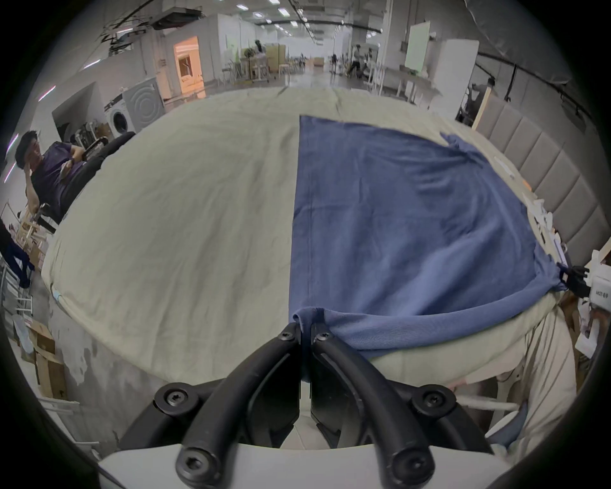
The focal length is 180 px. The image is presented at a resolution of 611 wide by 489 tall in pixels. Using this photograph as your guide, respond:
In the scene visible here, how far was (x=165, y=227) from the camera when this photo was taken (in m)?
0.18

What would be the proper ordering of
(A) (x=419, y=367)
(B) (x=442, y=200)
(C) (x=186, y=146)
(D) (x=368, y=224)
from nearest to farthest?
1. (A) (x=419, y=367)
2. (D) (x=368, y=224)
3. (B) (x=442, y=200)
4. (C) (x=186, y=146)

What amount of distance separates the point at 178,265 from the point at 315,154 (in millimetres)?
247

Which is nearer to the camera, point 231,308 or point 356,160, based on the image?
point 231,308

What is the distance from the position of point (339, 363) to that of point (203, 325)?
11.9cm

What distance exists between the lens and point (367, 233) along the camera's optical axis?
0.18 meters

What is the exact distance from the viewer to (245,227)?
18.4cm

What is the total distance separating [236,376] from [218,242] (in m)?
0.14

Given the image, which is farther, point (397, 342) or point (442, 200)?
point (442, 200)

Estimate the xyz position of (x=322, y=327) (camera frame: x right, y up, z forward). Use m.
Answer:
(0.009, -0.047, 0.096)

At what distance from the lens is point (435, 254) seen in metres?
0.17

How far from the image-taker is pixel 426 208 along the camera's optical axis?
212 mm

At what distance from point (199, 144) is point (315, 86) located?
0.79m

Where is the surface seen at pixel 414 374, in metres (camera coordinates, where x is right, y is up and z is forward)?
(0.095, -0.114, 0.114)

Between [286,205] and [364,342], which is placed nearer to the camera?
[364,342]

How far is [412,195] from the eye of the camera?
22.5cm

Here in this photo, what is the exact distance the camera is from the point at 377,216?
0.651 feet

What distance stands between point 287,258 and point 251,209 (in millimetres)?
77

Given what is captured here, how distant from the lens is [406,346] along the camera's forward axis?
0.12 m

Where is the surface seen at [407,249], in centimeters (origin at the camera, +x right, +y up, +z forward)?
(10.9, -0.5, 17.4)

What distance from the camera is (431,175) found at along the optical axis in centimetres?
26.4

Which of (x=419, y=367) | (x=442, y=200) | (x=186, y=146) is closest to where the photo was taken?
(x=419, y=367)

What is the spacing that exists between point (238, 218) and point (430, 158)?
0.40 m
